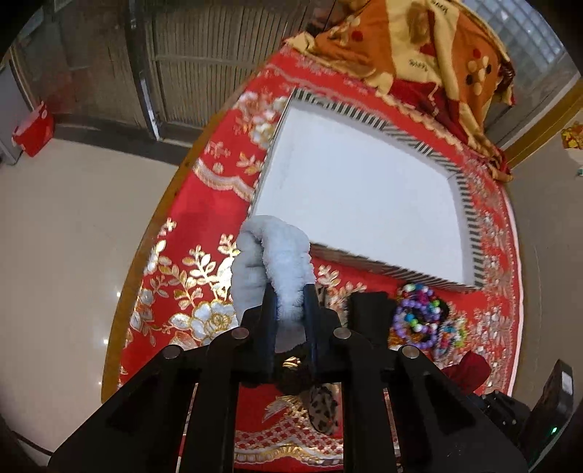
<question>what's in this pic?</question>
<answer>A black gripper holds a light grey cloth-like item over a table with a red floral cover, where there's a white rectangular tray or box, colourful beads and a patterned orange cloth.</answer>
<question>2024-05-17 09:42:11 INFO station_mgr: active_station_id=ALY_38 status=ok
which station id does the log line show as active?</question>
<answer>The active station id is ALY_38.</answer>
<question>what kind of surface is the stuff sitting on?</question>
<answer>a table with a red floral cloth</answer>
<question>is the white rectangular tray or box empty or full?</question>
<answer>empty</answer>
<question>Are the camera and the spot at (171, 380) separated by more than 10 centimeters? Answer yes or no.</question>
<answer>no</answer>
